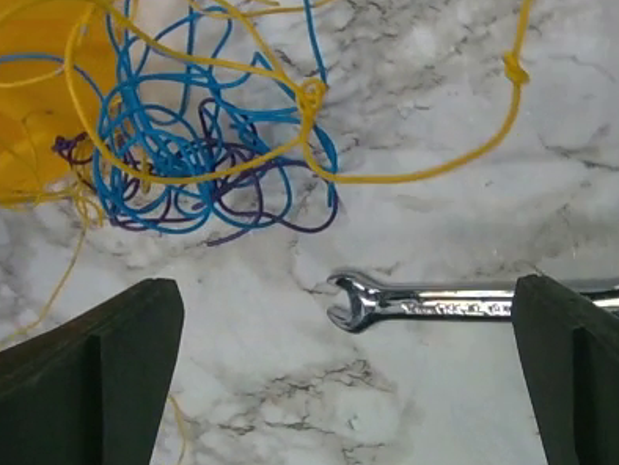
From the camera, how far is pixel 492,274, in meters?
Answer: 0.200 m.
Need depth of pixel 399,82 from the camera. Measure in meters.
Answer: Pixel 399,82 sits about 0.205 m away.
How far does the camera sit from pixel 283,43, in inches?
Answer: 9.3 in from the camera.
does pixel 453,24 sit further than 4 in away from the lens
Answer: yes
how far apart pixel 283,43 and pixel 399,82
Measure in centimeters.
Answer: Best guess: 5.5 cm.
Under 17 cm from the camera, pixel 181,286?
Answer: no
